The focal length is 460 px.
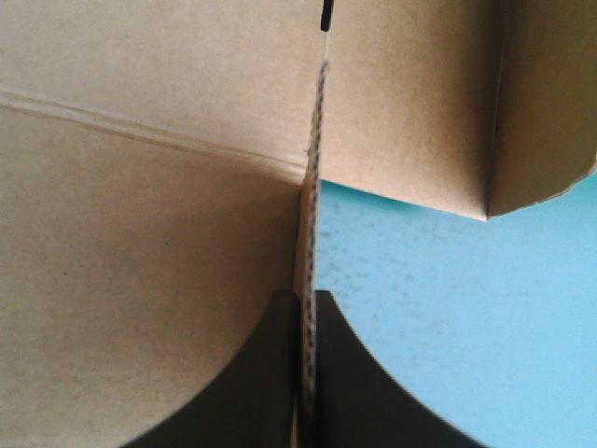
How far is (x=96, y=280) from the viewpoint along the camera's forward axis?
0.164 metres

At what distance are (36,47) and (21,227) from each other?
2.40 inches

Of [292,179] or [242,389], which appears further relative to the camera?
[292,179]

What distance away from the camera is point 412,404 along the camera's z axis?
0.235 ft

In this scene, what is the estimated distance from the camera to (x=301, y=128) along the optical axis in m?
0.195

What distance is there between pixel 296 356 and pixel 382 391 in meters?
0.026

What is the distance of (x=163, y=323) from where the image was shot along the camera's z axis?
0.173m

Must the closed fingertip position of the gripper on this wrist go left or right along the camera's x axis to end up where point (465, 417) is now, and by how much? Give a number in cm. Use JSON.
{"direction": "right", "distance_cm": 8.4}

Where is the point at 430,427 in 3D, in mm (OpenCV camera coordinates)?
(19, 31, 65)

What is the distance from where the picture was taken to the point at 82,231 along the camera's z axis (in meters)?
0.162

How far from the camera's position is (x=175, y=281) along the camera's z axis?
17.5cm

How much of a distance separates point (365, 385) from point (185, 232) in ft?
0.375

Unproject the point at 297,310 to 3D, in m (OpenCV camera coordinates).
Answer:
(0.000, 0.025, 0.106)

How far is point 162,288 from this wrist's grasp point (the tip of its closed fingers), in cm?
7.2

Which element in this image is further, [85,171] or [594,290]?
[594,290]

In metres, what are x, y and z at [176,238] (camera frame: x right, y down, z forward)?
(-0.046, 0.014, 0.175)

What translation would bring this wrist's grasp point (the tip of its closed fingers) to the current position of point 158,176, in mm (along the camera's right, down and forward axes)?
(-53, -42, 50)

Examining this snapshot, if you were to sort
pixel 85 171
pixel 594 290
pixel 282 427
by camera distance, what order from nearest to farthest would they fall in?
pixel 282 427, pixel 85 171, pixel 594 290

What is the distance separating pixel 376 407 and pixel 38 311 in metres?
0.132

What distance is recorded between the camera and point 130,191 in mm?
169

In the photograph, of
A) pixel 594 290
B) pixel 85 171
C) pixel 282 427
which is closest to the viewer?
pixel 282 427

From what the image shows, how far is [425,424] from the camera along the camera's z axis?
0.214 feet

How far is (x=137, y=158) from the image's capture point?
6.69 inches

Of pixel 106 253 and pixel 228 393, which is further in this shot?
pixel 106 253

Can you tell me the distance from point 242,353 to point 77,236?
101 mm

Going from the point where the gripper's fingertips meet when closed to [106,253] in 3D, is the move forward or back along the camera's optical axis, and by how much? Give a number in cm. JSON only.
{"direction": "forward", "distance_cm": 4.3}

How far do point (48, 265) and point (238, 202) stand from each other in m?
0.070
